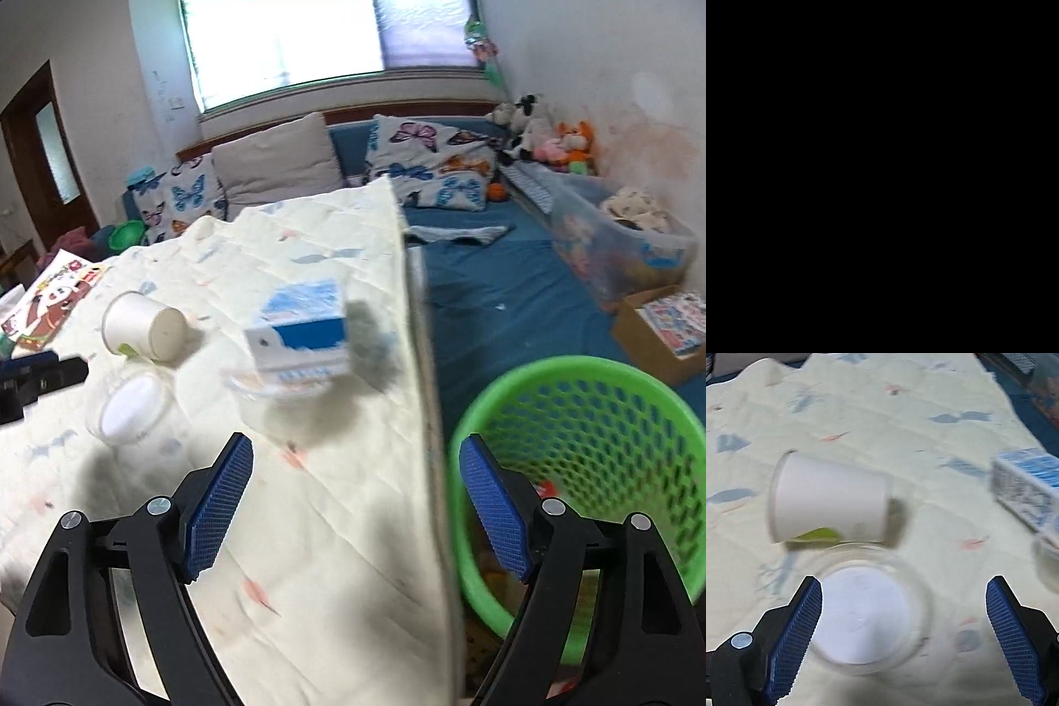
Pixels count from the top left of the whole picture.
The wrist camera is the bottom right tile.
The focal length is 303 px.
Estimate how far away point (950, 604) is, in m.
0.211
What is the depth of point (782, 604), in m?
0.199
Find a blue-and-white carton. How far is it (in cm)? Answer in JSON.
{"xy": [1052, 494], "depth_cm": 21.0}
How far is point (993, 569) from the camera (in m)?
0.233
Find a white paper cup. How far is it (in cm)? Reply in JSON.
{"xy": [829, 504], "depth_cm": 19.9}
